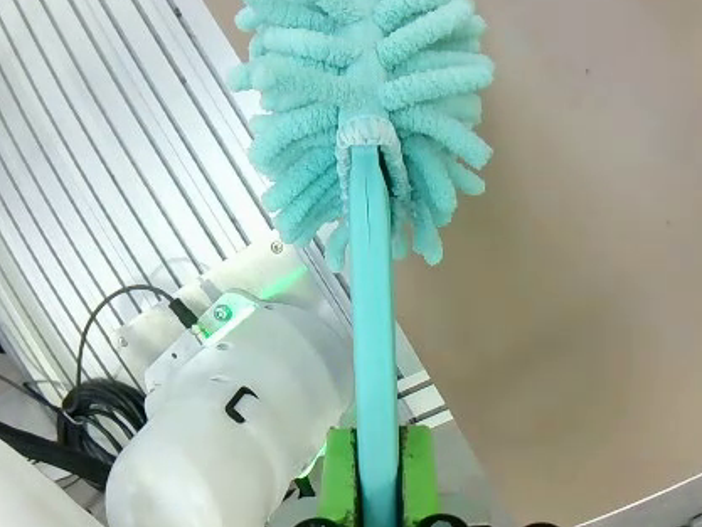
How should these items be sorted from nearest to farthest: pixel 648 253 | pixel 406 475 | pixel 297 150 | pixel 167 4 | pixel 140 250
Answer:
1. pixel 406 475
2. pixel 297 150
3. pixel 648 253
4. pixel 167 4
5. pixel 140 250

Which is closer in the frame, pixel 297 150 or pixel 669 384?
pixel 297 150

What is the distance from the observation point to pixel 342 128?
0.14m

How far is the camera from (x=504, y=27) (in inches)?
12.89

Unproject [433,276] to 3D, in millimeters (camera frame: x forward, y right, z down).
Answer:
(386, 52, 8)

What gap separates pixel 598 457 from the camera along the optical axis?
0.39 m

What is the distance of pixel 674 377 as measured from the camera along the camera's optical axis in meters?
0.36

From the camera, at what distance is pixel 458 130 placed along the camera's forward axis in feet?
0.46

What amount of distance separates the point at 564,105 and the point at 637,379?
179 mm

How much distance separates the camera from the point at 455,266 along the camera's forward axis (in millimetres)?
379

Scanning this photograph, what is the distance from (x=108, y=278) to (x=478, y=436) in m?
0.44

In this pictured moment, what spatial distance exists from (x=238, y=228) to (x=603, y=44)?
367 millimetres

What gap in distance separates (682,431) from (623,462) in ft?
0.15

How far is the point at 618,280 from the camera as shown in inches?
13.79

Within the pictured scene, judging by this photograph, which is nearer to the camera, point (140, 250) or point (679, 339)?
point (679, 339)

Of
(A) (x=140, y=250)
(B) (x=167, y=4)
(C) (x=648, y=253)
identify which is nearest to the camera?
(C) (x=648, y=253)

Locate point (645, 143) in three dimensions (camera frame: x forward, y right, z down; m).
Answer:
(0.322, 0.169, -0.070)

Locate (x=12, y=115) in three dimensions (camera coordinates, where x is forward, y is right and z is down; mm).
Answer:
(617, -385, -174)

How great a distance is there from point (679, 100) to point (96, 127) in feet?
1.75

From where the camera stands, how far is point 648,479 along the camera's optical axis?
15.01 inches

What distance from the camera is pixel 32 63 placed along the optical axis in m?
0.59

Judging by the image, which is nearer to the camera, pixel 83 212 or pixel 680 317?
pixel 680 317

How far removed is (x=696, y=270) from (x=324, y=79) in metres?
0.29
